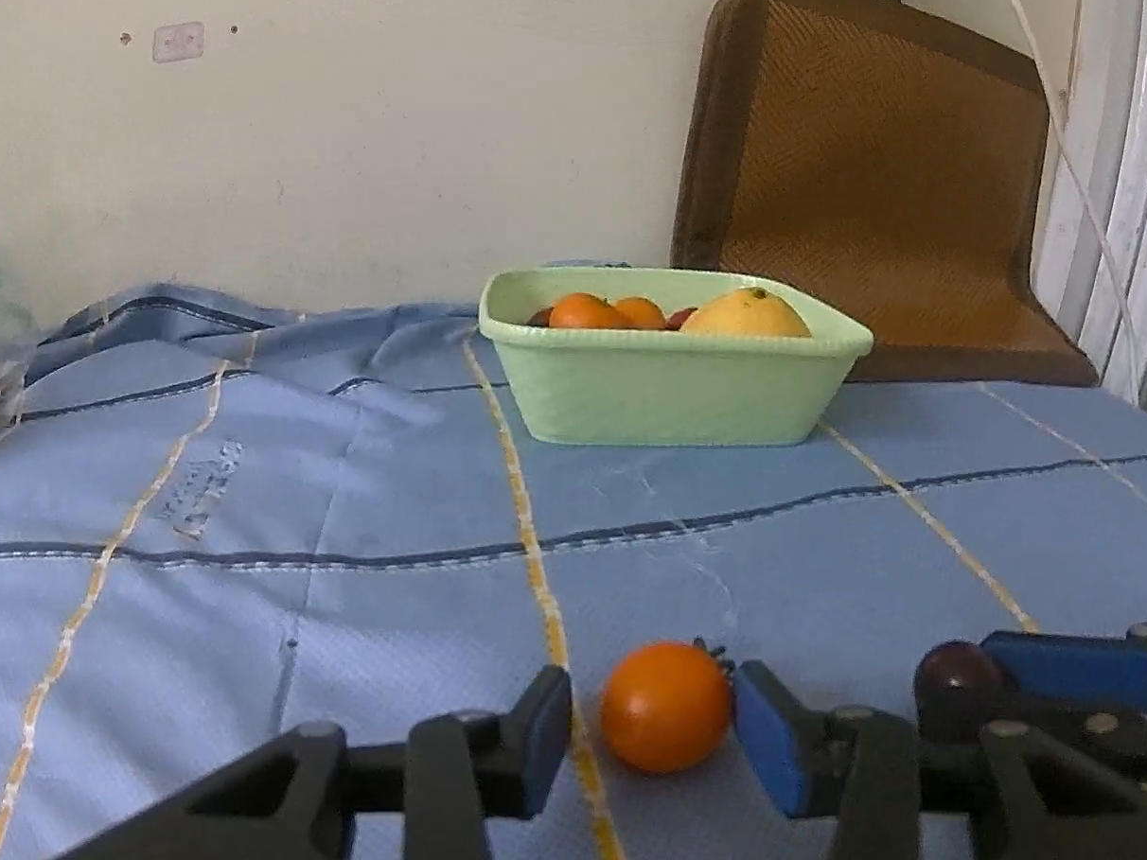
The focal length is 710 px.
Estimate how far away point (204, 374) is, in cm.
32.7
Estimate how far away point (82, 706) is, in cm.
14.1
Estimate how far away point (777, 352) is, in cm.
27.5
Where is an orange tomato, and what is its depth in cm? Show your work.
Location: (665, 707)
Edges: (665, 640), (665, 775)
Apparent size = 775 − 640 = 135 px
Actual size ≈ 3.0 cm
Depth = focal length × actual size / apparent size = 710 × 3.0 / 135 = 15.8 cm
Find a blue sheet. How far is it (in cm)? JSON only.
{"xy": [217, 625], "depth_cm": 17.8}
